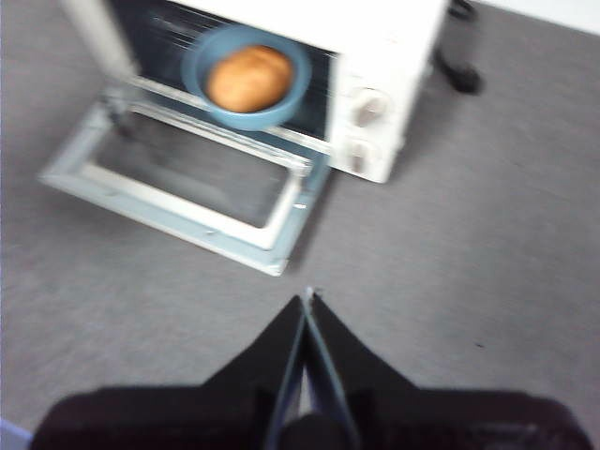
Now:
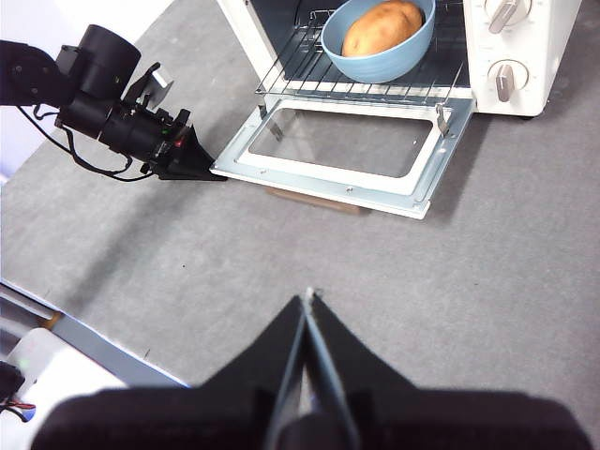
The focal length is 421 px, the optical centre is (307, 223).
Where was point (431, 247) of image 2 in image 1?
[281, 294]
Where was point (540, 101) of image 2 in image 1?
[386, 175]
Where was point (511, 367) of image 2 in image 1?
hidden
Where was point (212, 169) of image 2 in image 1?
[43, 177]
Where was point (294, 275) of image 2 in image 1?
[145, 312]
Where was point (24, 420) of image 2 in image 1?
out of view
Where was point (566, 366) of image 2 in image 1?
hidden
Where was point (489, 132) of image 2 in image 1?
[340, 184]
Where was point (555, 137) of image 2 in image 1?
[391, 200]
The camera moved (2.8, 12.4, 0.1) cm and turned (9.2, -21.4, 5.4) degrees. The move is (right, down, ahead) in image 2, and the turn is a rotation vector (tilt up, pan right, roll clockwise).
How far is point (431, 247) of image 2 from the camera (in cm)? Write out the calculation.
Same point in image 1: (281, 294)
Lens distortion: small
Corrected for the turn = (281, 294) rotated by (-9.2, 21.4, -5.4) degrees = (456, 367)
Parallax in y = 367 − 247 = 120 px
Pixels from centre = 367 − 223 = 144 px
Depth = (focal length × move down − pixels from centre × move ahead) / parallax = (421 × 12.4 − 144 × 0.1) / 120 = (5220.4 − 14.4) / 120 = 5206 / 120 = 43.4 cm
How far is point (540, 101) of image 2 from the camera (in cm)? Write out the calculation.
Same point in image 1: (386, 175)
Lens distortion: small
Corrected for the turn = (386, 175) rotated by (-9.2, 21.4, -5.4) degrees = (566, 225)
Parallax in y = 225 − 101 = 124 px
Pixels from centre = 225 − 223 = 2 px
Depth = (focal length × move down − pixels from centre × move ahead) / parallax = (421 × 12.4 − 2 × 0.1) / 124 = (5220.4 − 0.2) / 124 = 5220.2 / 124 = 42.1 cm
